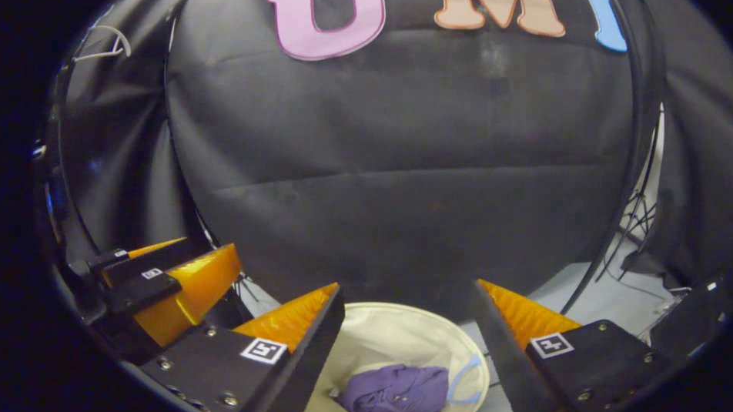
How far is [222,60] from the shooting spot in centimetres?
41.6

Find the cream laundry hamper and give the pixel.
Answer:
(403, 324)

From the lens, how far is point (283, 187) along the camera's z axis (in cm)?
56.3

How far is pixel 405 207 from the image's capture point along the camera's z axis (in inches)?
22.16

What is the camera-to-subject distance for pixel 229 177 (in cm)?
54.4

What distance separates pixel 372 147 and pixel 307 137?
0.146m

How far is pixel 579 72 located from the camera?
33.0cm

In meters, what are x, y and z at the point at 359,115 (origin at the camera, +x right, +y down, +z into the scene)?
(-0.020, -0.212, 0.481)

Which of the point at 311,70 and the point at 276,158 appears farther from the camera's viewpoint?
the point at 276,158

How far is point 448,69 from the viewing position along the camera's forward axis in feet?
1.342

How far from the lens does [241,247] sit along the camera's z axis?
65.0cm

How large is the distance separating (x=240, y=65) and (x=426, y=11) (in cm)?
44.2

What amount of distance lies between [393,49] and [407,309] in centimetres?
59.8

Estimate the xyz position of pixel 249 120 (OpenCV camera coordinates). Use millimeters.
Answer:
(-285, -217, 499)

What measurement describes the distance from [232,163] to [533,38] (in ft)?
2.576

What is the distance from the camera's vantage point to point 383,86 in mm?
447

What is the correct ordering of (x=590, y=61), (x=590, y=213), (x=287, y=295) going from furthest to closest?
(x=287, y=295)
(x=590, y=213)
(x=590, y=61)

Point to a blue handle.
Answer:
(453,396)

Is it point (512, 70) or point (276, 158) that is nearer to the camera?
point (512, 70)
